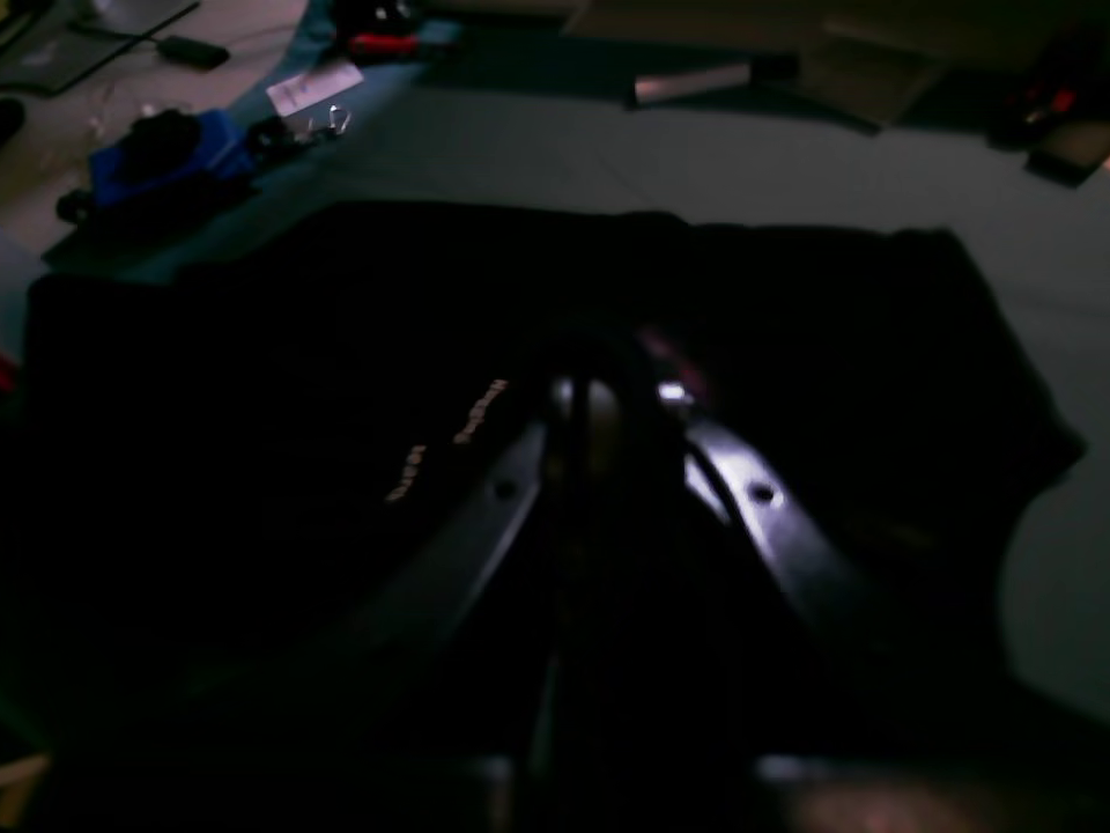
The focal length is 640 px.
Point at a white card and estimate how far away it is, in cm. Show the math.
Location: (295, 94)
Edges: (273, 103), (357, 68)
Size in pixels = √((357 − 273)² + (103 − 68)²) = 91 px
Physical size ≈ 8.8 cm
Distance from the camera = focal length × physical size / size in pixels = 640 × 8.8 / 91 = 61.9 cm
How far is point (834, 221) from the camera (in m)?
0.431
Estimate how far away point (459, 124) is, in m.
0.550
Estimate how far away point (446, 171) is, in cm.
51.8
